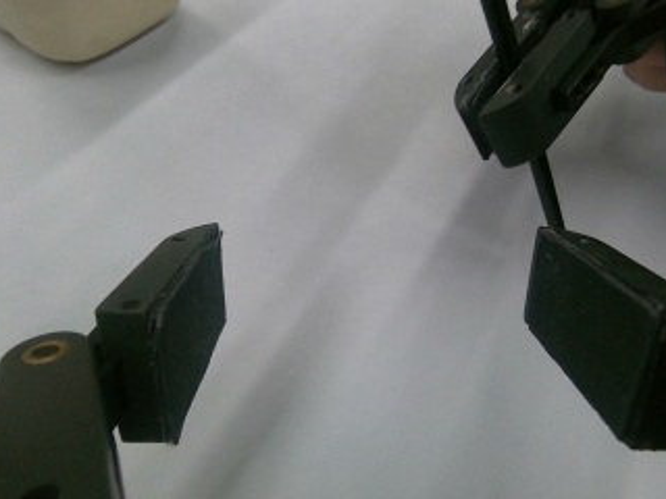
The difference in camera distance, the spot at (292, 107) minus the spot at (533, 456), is two inches.
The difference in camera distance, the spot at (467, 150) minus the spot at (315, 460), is three inches.
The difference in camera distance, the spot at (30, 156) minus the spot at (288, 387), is one inch.
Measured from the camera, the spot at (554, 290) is three inches away.
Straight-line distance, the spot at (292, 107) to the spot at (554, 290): seven inches.
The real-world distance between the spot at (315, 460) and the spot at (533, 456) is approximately three inches.
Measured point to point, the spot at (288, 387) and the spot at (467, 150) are six inches apart.
